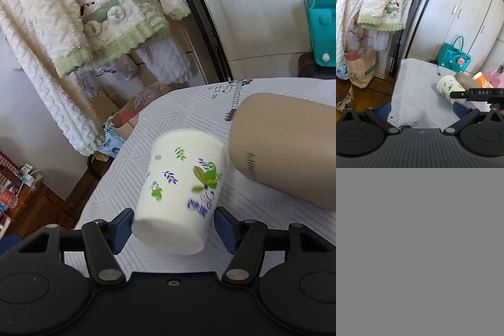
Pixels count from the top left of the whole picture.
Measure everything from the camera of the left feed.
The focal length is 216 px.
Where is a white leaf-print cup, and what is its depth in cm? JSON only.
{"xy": [184, 191], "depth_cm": 12.0}
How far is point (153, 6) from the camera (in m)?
0.55
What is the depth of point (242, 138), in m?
0.15
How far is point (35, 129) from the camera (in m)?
1.07
